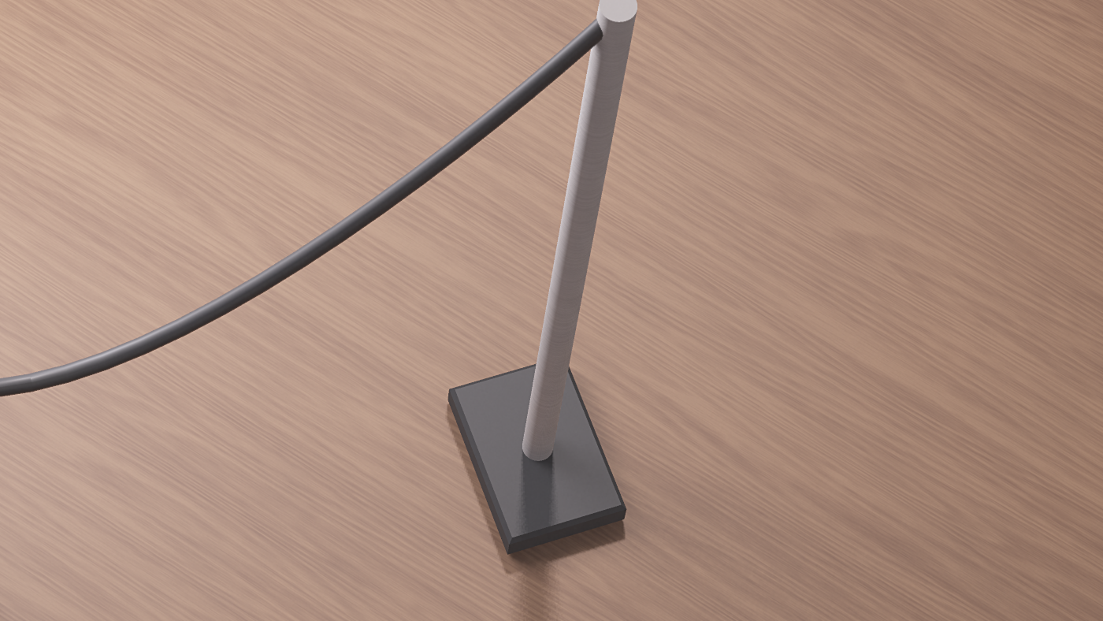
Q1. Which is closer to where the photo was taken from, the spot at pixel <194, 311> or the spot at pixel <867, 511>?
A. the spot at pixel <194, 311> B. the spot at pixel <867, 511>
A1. A. the spot at pixel <194, 311>

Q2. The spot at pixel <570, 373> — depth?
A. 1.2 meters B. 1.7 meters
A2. B. 1.7 meters

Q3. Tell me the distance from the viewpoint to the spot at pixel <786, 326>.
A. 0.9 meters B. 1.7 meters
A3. B. 1.7 meters

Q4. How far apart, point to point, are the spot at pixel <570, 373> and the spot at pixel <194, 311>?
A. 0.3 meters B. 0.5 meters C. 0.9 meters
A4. A. 0.3 meters

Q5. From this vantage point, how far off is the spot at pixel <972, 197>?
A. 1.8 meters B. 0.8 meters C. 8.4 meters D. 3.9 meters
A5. A. 1.8 meters

